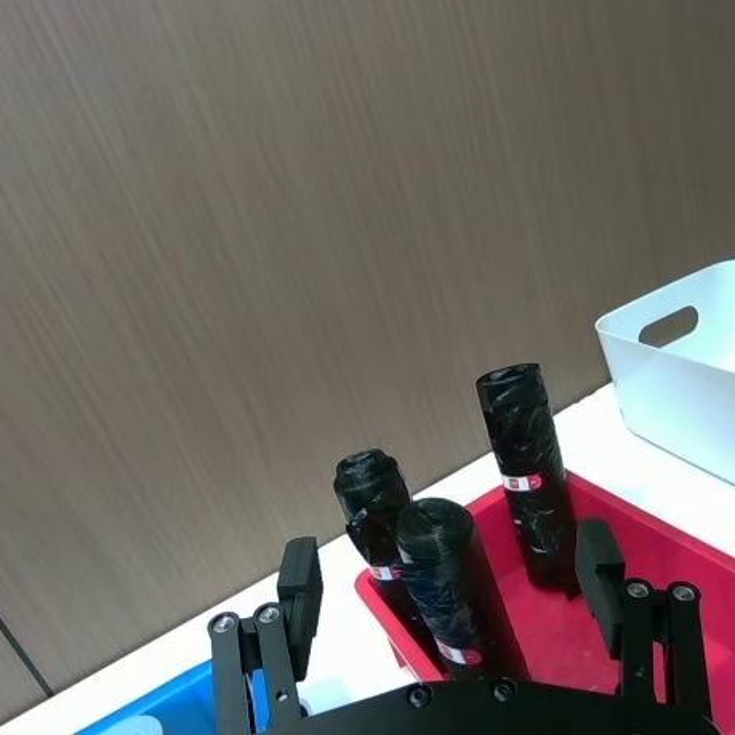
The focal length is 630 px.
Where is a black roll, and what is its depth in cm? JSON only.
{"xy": [445, 567], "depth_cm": 29.8}
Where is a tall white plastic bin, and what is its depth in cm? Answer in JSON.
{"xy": [719, 397], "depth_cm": 46.8}
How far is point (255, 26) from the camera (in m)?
0.496
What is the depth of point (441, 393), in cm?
63.6
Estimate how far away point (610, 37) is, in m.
0.646
